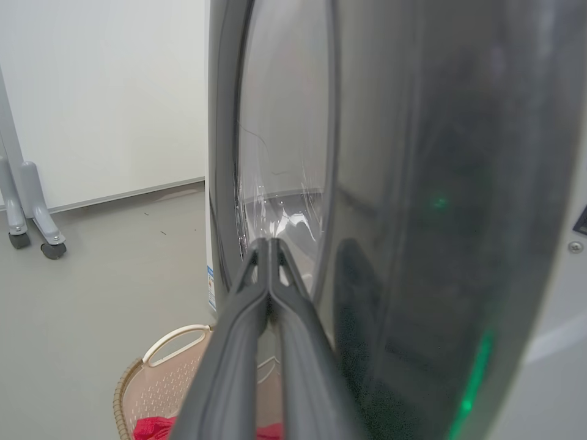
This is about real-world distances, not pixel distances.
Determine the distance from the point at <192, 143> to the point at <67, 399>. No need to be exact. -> 0.85 m.
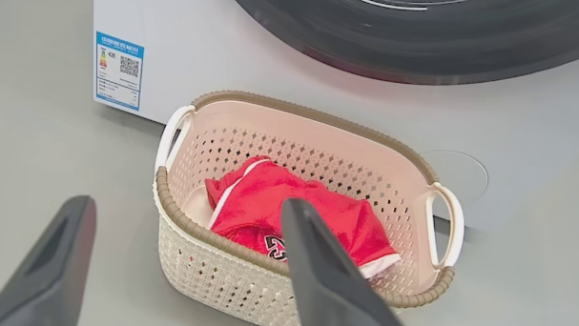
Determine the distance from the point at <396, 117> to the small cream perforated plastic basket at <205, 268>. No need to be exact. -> 0.29 m.
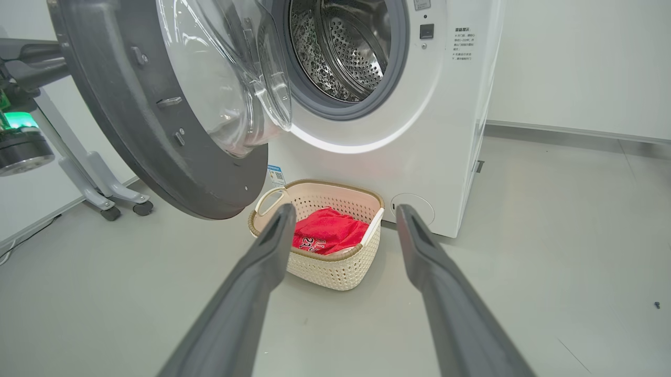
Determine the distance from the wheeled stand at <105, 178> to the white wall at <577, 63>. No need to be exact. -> 1.64 m.
